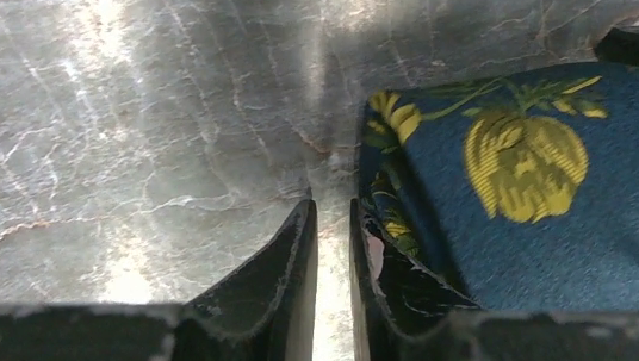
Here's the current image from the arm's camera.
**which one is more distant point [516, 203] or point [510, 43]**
point [510, 43]

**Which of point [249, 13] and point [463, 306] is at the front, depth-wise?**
point [463, 306]

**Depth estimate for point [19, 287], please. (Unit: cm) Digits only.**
15

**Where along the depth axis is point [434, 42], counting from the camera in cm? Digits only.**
13

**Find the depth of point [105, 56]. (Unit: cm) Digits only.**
12

